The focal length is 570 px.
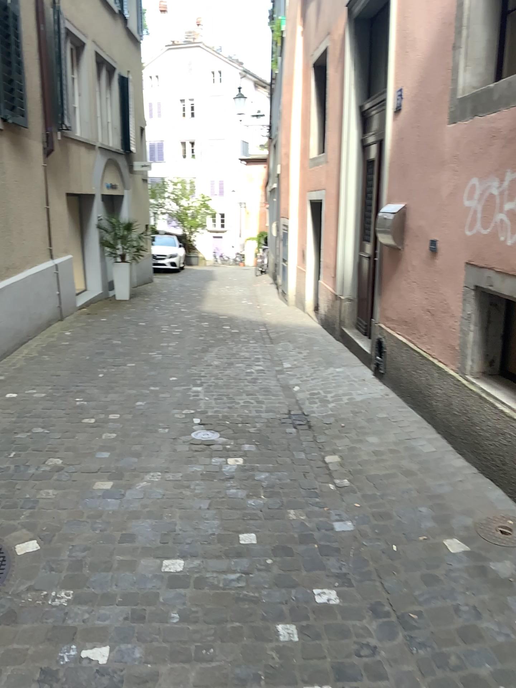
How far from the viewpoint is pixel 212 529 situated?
8.74 ft

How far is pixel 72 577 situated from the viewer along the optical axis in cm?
228

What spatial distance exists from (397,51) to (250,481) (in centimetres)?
361

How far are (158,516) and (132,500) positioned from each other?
0.22 m

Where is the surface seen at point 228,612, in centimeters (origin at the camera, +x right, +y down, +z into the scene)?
(-10, 102, 211)

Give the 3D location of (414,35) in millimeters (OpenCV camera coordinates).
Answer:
(1161, -2229, 4242)

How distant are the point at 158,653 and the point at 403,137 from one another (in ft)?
13.0

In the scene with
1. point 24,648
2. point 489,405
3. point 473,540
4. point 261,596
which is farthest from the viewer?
point 489,405

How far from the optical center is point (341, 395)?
4.62 meters

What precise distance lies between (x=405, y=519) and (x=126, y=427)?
1.98 m

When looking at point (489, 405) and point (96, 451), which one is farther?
point (96, 451)

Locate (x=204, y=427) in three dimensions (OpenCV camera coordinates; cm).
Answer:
(-36, 62, 394)

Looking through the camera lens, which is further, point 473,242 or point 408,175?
point 408,175

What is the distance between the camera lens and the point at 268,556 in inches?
97.3

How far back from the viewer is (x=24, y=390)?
4.60 m

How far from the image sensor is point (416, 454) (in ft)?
11.3

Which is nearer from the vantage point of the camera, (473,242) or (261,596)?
(261,596)

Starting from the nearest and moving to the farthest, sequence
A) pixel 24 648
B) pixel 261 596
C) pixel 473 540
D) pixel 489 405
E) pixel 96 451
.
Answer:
pixel 24 648 < pixel 261 596 < pixel 473 540 < pixel 489 405 < pixel 96 451

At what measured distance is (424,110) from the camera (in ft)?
13.2

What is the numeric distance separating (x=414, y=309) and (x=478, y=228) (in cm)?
115

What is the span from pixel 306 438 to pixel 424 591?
63.3 inches

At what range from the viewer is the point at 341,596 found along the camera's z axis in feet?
7.29

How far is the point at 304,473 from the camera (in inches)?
129
